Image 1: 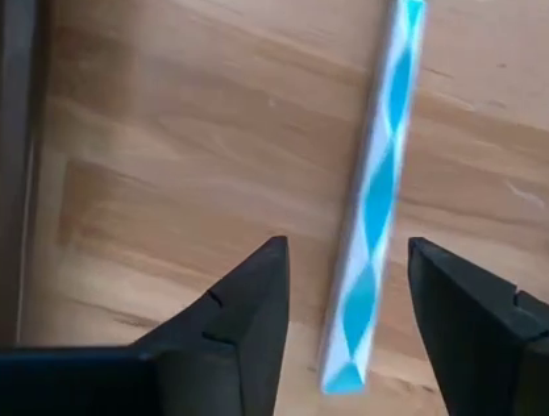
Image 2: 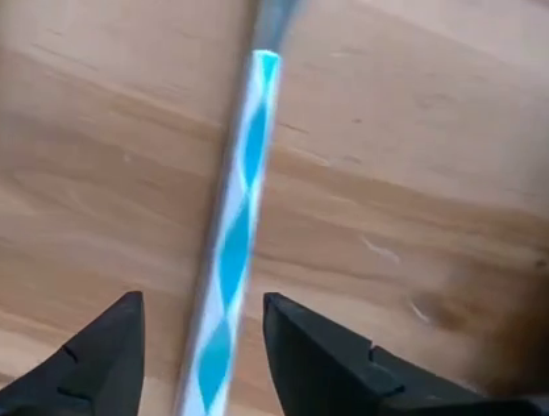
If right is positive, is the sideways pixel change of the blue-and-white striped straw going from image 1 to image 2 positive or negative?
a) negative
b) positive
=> a)
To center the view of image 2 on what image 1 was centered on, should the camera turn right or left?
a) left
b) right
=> a)
